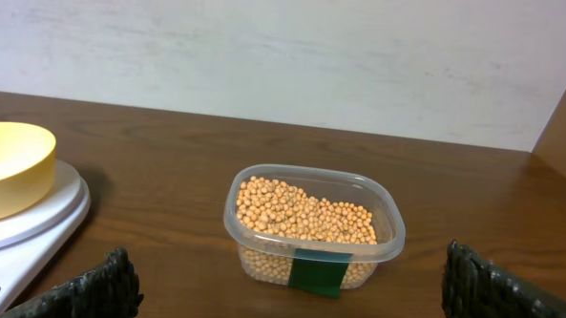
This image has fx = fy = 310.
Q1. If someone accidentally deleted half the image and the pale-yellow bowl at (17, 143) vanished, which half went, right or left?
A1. Left

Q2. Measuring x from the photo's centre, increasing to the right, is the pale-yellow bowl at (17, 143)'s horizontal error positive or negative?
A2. Negative

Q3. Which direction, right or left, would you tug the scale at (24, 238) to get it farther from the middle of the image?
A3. Left

